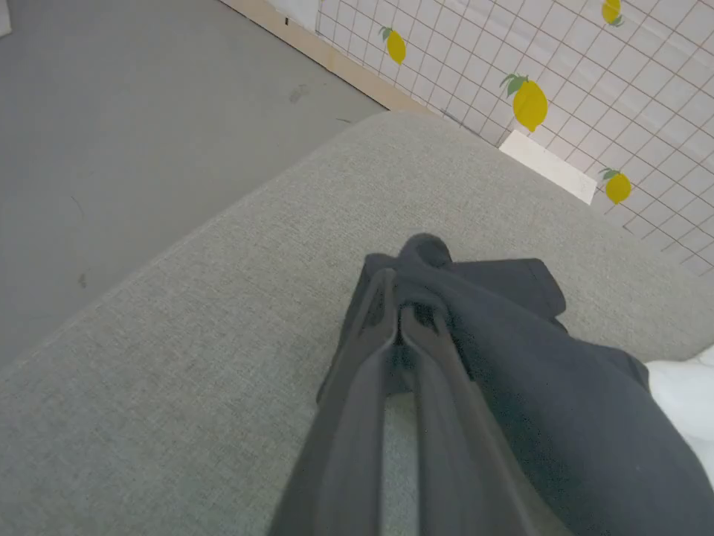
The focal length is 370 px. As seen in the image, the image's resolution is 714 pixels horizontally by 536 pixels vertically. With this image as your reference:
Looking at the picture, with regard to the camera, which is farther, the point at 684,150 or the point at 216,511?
the point at 684,150

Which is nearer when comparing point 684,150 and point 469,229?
point 469,229

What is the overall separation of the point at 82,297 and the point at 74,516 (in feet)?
1.728

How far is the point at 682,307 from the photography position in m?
0.288

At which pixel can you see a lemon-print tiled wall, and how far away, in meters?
(653, 97), 0.615 meters

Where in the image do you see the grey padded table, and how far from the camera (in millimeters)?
(193, 351), 197 millimeters

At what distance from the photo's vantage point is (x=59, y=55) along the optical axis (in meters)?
0.857

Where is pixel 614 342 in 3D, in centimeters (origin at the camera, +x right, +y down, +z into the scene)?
(18.4, 5.4, 24.9)

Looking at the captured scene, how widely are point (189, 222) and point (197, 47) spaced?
1.966 ft

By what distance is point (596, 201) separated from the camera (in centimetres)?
79.2

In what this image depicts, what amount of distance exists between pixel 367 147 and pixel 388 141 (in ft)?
0.084

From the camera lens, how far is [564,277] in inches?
10.93

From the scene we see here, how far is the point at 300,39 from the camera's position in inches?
39.30

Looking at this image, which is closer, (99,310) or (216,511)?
(216,511)

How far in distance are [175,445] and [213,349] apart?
0.047m

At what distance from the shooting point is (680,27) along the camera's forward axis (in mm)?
533

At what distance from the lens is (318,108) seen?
94.4cm

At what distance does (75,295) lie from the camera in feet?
1.905

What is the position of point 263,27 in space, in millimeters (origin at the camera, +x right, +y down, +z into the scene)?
(-275, -705, 1059)
